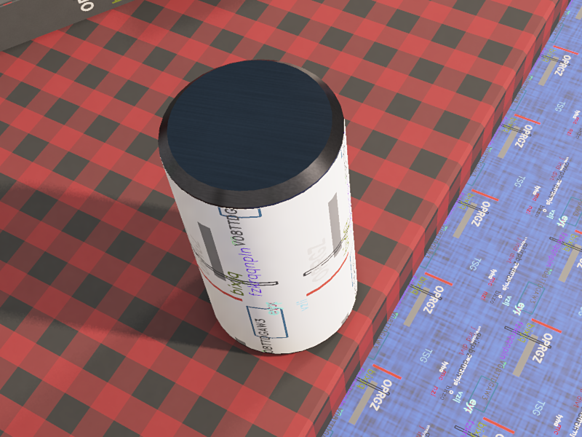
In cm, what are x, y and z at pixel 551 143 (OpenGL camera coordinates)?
(38.9, 11.1, -142.6)

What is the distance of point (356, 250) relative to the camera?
17.40 inches

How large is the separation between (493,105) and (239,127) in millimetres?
194

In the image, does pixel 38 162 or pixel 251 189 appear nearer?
pixel 251 189

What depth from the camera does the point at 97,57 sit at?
1.723ft

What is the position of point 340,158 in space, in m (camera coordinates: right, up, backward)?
(0.017, 0.021, -0.330)

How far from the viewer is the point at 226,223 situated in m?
0.328

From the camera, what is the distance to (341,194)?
346 millimetres

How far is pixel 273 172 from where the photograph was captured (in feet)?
1.047

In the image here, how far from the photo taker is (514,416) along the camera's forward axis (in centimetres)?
120.2

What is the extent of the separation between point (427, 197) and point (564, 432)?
2.716 feet

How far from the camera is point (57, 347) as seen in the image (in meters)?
0.429

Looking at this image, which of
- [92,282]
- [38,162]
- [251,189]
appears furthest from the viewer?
[38,162]

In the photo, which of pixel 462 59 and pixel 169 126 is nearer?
pixel 169 126

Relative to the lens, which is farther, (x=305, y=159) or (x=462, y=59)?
(x=462, y=59)

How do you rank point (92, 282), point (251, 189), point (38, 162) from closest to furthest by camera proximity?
point (251, 189)
point (92, 282)
point (38, 162)

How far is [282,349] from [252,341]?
0.52 inches

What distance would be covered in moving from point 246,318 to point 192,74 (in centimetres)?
17.3

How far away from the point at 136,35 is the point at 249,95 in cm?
21.4

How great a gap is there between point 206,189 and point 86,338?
143mm

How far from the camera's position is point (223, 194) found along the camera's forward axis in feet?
1.043

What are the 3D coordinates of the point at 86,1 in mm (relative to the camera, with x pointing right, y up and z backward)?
(-114, 121, -533)

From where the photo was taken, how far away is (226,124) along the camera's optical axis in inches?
13.09
